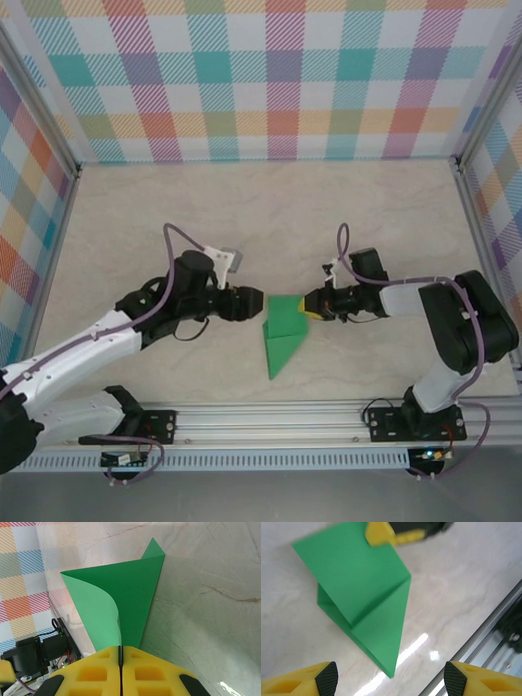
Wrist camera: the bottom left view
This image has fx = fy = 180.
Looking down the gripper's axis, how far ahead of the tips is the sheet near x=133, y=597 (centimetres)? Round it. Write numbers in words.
Three centimetres

